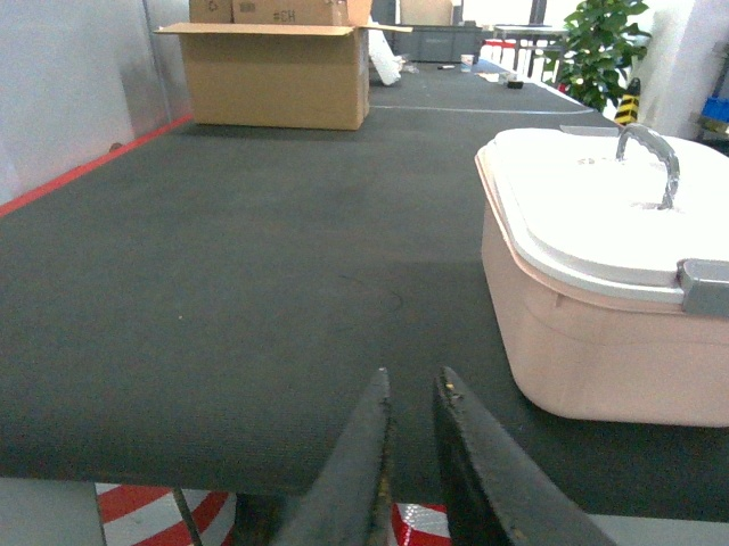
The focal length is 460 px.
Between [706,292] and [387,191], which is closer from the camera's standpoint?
[706,292]

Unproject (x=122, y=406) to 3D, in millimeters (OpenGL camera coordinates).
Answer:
(-211, -106, -385)

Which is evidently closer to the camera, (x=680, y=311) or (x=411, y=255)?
(x=680, y=311)

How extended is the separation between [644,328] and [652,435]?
0.426 ft

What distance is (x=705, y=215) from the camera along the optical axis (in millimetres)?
331

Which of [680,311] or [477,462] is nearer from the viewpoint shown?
[477,462]

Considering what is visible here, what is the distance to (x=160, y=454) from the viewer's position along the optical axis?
1.193 feet

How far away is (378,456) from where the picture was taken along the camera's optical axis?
0.070m

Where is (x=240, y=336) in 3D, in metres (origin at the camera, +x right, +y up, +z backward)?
(-0.133, -0.055, -0.462)

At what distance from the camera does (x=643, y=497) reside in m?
0.342

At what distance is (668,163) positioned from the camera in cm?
33.4

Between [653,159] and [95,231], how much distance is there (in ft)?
2.368

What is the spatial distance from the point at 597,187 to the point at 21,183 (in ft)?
3.001

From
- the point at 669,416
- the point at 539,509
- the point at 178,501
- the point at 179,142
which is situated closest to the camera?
the point at 539,509

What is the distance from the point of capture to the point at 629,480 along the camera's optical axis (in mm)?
343

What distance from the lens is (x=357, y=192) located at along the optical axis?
82.3cm

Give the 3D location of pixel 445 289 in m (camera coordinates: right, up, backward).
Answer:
(0.086, -0.009, -0.541)

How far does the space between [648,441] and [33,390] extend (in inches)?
20.24

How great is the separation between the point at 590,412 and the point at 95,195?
83.1 centimetres

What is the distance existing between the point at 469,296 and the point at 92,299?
1.401ft

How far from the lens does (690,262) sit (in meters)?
0.264

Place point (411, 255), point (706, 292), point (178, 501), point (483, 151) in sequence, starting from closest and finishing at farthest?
point (706, 292) < point (483, 151) < point (411, 255) < point (178, 501)

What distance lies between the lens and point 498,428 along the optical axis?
3.13 inches
